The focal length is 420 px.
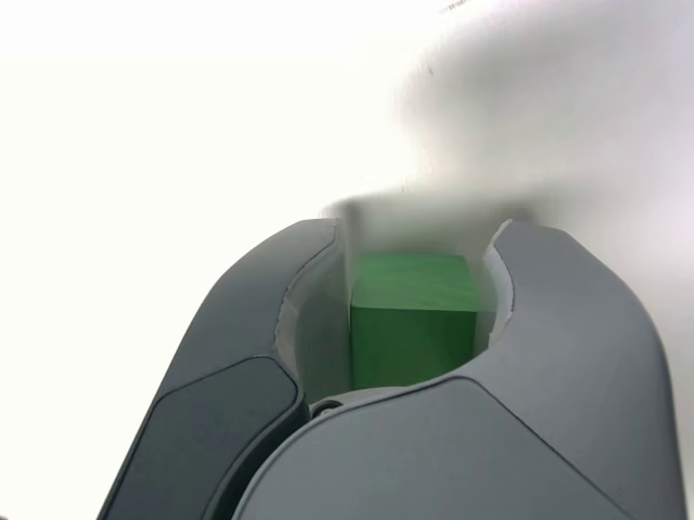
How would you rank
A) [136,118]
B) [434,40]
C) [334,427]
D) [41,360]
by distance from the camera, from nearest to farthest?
1. [334,427]
2. [434,40]
3. [136,118]
4. [41,360]

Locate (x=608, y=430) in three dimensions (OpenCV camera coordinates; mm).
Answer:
(34, 22, 54)

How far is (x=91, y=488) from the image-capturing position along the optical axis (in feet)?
0.839

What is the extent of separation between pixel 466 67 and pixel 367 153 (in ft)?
0.139

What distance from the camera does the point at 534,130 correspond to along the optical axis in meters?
0.142

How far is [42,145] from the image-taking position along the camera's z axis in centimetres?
16.3

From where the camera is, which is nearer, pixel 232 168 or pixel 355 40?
pixel 355 40

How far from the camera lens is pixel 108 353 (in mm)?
207

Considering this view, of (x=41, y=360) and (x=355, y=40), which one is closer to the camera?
(x=355, y=40)

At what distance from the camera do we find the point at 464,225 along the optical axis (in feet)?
0.523

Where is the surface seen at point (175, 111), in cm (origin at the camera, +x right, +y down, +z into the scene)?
(-6.1, -5.4, 15.2)

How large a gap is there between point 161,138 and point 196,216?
0.105 ft

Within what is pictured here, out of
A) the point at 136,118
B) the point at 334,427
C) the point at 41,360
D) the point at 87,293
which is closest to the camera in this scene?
the point at 334,427

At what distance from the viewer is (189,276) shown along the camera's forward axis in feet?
0.597

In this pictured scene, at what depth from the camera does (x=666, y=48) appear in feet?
0.421

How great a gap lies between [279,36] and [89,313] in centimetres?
15.1

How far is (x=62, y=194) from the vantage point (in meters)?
0.172

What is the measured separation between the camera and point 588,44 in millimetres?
130

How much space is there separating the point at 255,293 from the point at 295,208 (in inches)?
3.12

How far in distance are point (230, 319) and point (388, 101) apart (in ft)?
0.317

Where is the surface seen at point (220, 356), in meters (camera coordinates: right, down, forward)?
(-0.022, 0.017, 0.076)

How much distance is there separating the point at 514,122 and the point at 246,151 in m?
0.094
